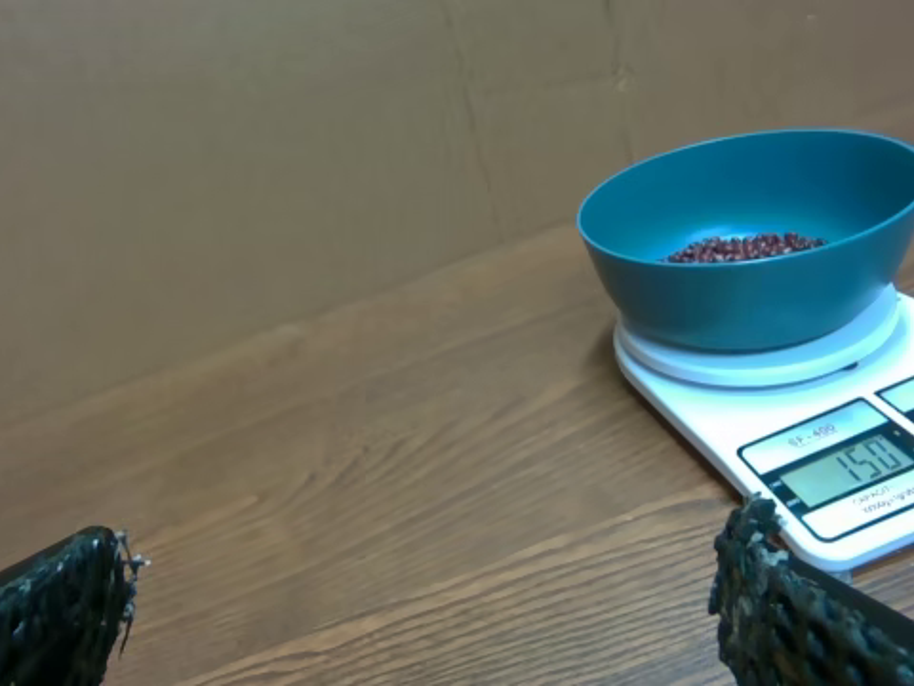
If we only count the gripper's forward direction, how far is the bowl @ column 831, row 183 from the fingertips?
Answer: 29.0 centimeters
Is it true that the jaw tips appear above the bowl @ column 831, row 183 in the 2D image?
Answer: no
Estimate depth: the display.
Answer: 26.4 centimeters
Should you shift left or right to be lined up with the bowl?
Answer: right
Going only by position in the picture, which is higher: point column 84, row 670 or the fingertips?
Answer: the fingertips
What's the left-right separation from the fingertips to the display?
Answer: 19.0 centimeters right
